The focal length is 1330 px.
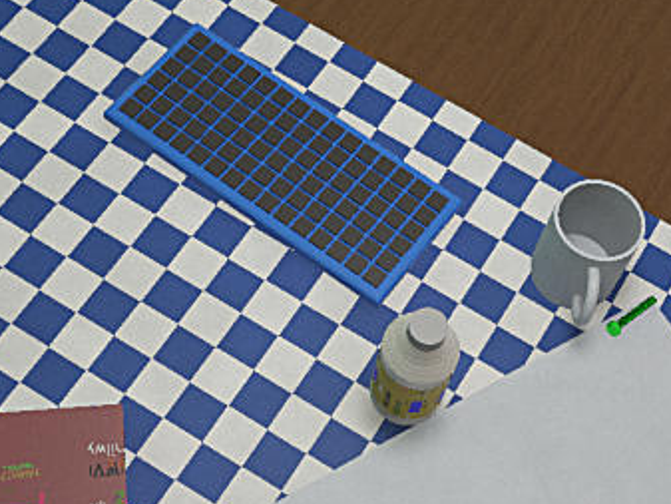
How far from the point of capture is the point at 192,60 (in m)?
1.222

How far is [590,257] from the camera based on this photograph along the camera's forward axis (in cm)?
107.2

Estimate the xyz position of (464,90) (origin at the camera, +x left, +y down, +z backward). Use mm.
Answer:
(-215, -266, -2212)

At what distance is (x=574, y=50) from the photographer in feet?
7.451

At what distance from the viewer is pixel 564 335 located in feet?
3.736

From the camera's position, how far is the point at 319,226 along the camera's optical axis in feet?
3.782

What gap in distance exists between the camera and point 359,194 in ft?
3.831

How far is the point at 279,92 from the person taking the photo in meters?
1.211

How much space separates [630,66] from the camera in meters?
2.266

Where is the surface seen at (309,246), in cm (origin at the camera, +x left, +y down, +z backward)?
(2.2, -0.5, -114.3)
